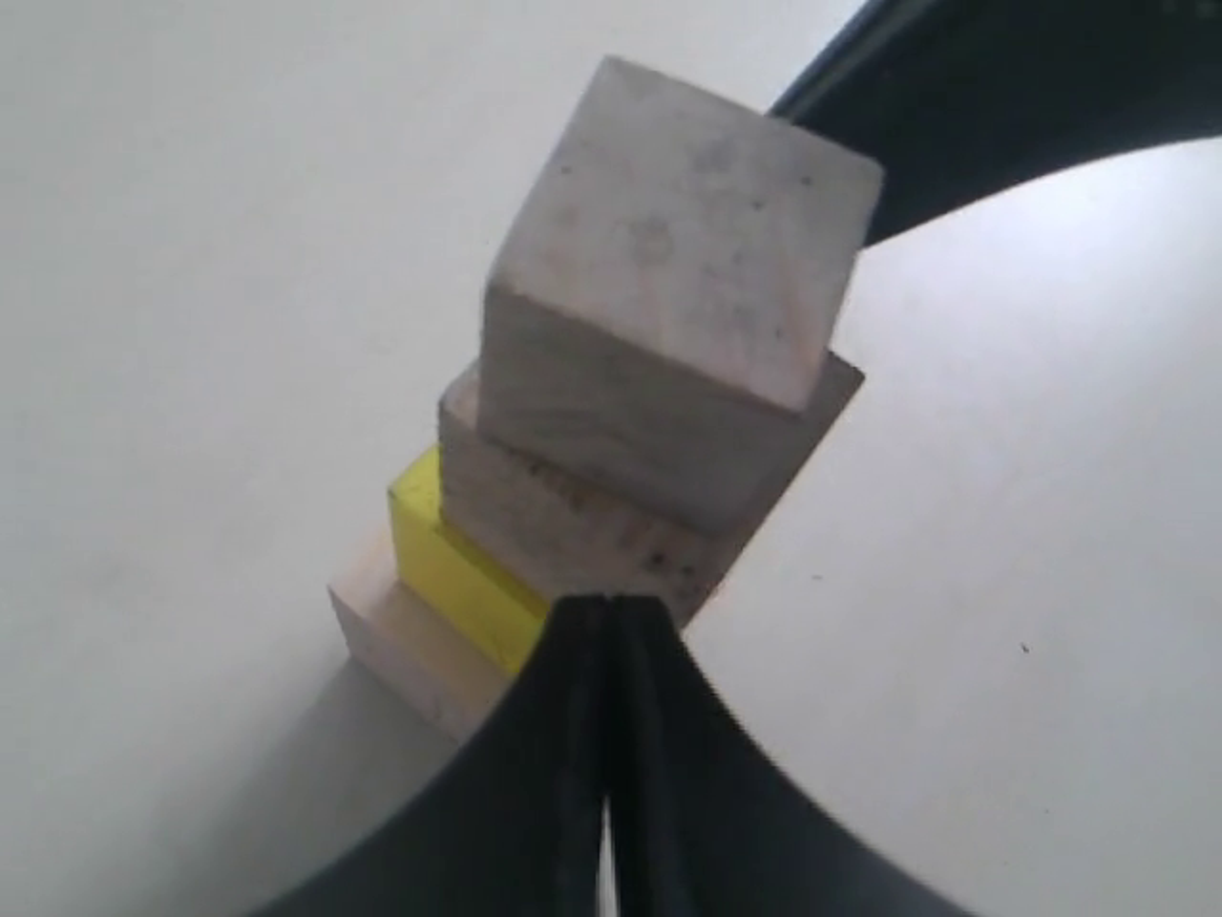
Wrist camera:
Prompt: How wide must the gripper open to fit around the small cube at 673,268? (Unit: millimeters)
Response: 38 mm

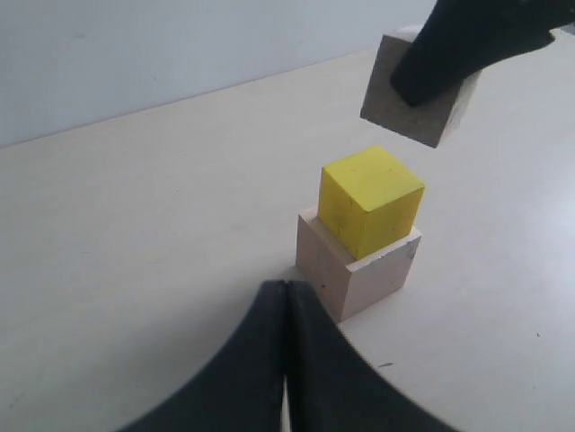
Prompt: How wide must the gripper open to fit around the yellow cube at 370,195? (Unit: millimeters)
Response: 87 mm

